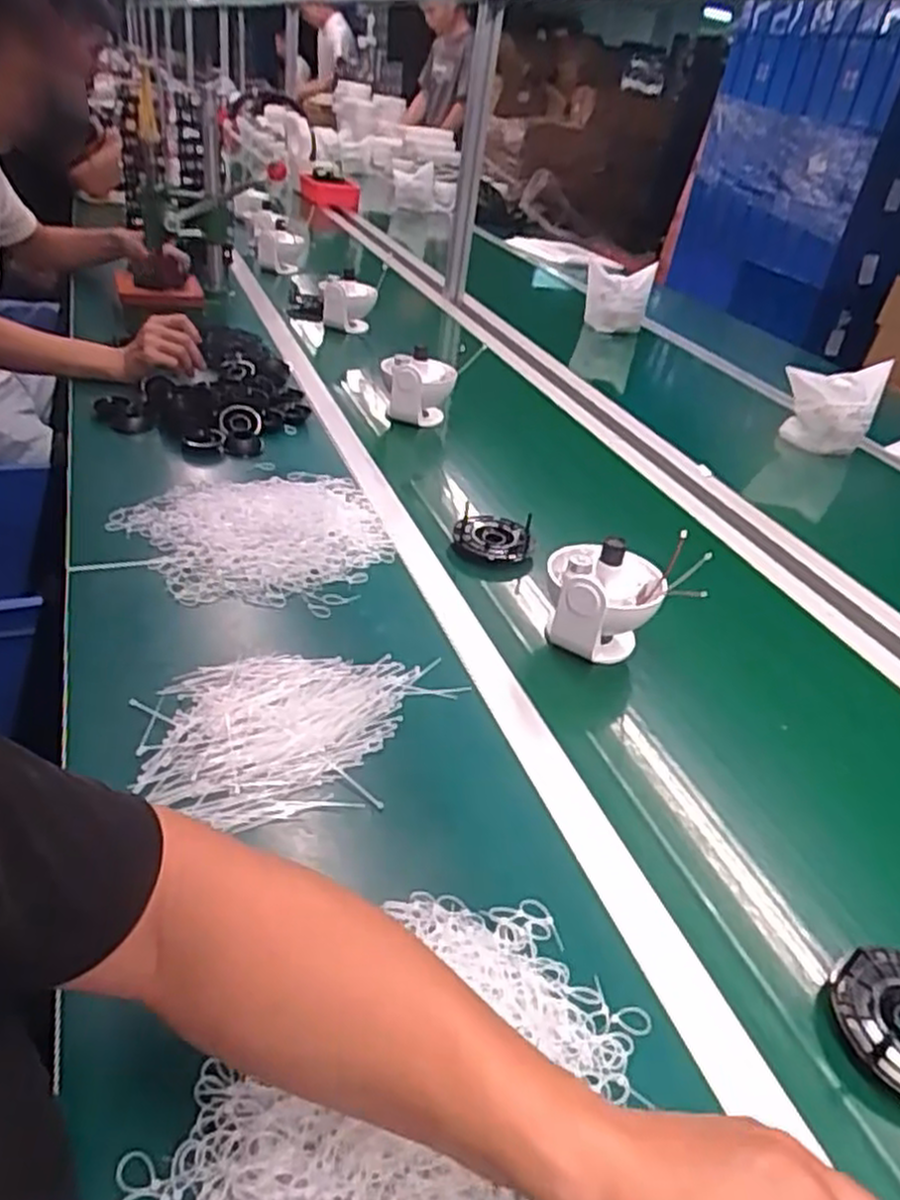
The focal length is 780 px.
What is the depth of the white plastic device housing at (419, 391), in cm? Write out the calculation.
Edge pixels: (381, 374), (457, 374)
Actual span ≈ 12.0 cm
Apparent span = 457 − 381 = 76 px
Depth = focal length × actual span ÷ apparent span = 780 × 12.0 ÷ 76 = 123.2 cm
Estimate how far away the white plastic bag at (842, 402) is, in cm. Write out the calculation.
Edge pixels: (785, 373), (890, 373)
Actual span ≈ 18.2 cm
Apparent span = 890 − 785 = 105 px
Depth = focal length × actual span ÷ apparent span = 780 × 18.2 ÷ 105 = 135.2 cm
